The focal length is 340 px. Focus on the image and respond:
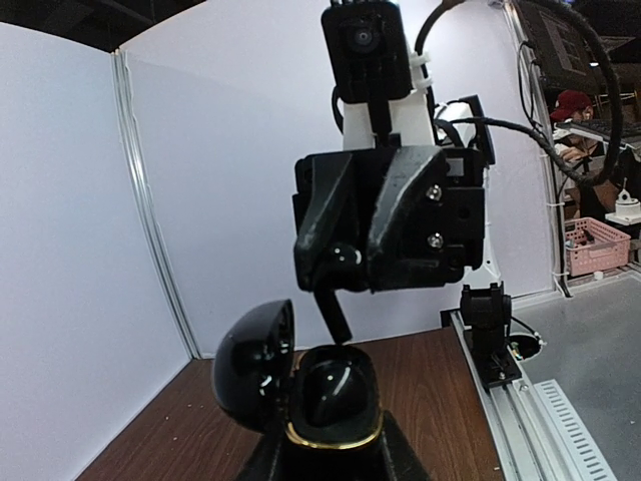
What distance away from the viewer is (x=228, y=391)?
7.3 centimetres

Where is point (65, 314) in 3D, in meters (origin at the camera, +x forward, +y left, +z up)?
(0.540, 0.542, -0.130)

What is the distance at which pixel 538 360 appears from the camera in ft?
1.610

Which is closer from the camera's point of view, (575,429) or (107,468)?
(575,429)

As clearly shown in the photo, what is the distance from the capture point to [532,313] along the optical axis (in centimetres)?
64.6

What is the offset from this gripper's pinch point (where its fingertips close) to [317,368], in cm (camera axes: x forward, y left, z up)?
(-1.6, 0.4, 2.5)

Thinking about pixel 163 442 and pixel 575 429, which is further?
pixel 163 442

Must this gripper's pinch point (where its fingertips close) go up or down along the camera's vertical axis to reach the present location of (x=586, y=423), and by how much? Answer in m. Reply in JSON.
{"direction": "down", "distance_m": 0.178}

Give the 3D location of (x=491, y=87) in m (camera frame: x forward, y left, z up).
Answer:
(0.638, -0.363, 0.366)

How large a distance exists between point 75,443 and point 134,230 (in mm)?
555

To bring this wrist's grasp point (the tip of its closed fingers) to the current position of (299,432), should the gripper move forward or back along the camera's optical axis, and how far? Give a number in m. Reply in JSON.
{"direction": "back", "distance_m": 0.030}

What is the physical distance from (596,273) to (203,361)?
1.087 metres

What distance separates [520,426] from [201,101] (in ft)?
3.110

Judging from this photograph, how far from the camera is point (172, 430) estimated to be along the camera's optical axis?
0.550 metres

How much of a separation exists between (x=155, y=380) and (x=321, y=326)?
1.497 feet

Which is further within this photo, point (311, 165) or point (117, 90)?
point (117, 90)

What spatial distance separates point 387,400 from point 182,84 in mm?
880

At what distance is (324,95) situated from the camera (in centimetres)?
71.6

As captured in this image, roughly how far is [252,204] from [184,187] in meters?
0.204

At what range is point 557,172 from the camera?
629 millimetres

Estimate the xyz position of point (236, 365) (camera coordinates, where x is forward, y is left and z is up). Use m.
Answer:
(0.076, 0.022, -0.027)

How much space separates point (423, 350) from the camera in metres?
0.654

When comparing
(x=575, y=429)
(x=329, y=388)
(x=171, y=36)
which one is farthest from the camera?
(x=171, y=36)

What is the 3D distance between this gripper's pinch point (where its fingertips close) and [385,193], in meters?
0.077

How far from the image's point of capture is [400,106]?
0.532ft

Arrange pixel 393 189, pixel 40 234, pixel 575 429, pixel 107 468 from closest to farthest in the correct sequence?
1. pixel 393 189
2. pixel 575 429
3. pixel 107 468
4. pixel 40 234

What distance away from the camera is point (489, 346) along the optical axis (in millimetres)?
531
